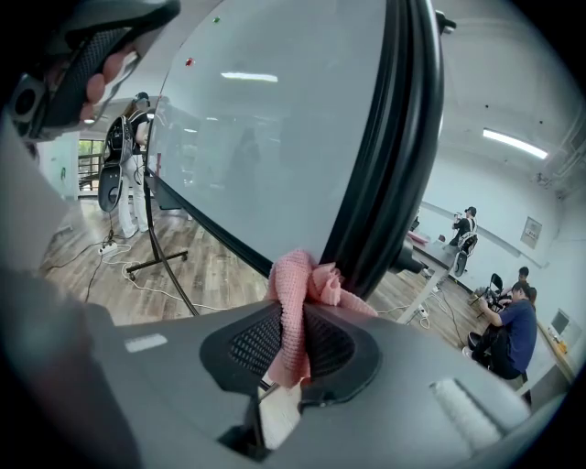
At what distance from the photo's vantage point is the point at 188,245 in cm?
154.7

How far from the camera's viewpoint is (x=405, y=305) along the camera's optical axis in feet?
4.22

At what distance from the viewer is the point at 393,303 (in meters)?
1.30

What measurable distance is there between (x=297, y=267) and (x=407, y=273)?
9.253 feet

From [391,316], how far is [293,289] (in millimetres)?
1665

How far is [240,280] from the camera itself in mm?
1273

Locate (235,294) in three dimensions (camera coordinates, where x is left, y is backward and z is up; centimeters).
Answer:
(50.8, -111.2, -55.0)

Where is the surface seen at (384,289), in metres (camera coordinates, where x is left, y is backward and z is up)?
(-1.160, -1.526, -0.731)

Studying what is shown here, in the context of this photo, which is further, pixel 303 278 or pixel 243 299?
pixel 243 299

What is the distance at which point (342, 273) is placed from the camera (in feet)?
0.41

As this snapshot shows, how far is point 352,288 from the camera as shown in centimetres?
12.4

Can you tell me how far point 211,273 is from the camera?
1.25 m

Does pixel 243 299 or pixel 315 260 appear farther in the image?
pixel 243 299

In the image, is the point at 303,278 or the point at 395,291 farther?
the point at 395,291

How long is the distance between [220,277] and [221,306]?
350mm

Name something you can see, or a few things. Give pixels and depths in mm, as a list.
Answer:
- cloth [299,285]: 101 mm

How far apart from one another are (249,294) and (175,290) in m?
0.66

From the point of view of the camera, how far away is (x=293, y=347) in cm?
8.5
